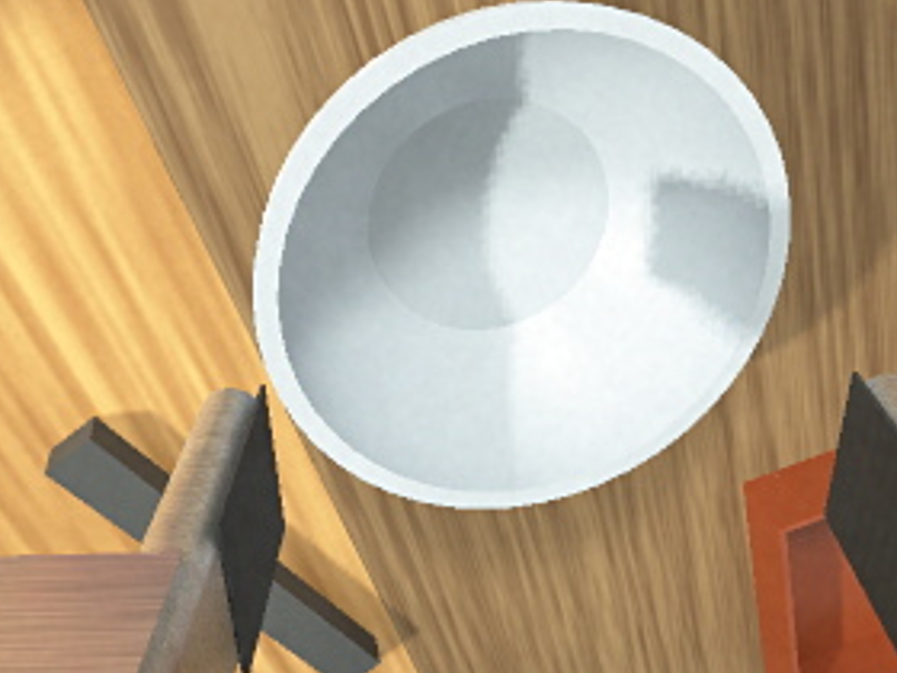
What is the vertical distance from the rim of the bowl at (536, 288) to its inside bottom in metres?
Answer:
0.028 metres
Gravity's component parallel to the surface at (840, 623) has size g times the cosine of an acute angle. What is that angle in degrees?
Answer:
90°
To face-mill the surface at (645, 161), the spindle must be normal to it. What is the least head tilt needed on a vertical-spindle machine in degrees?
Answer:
45°
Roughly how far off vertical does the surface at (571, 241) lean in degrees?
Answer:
90°
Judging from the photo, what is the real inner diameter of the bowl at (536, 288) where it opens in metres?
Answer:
0.079 metres
